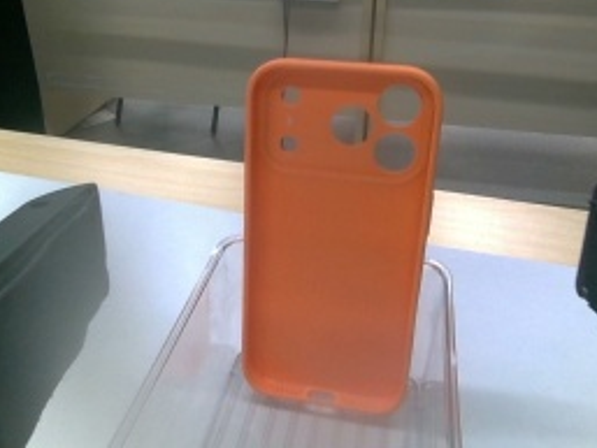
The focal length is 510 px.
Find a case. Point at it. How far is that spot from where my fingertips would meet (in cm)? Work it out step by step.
Where the fingertips would meet: pixel (336, 198), depth ≈ 11.2 cm
Case: pixel (342, 117), depth ≈ 20.1 cm
Forward = object depth - fingertip depth = 20.1 - 11.2 = 8.9 cm
Right of the fingertips ≈ 1.0 cm
Down from the fingertips ≈ -2.7 cm
Distance = √(forward² + right² + down²) = √(8.9² + 1.0² + (-2.7)²) = 9.4 cm
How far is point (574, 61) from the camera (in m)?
1.297
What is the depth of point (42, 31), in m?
1.566
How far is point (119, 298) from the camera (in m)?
0.294
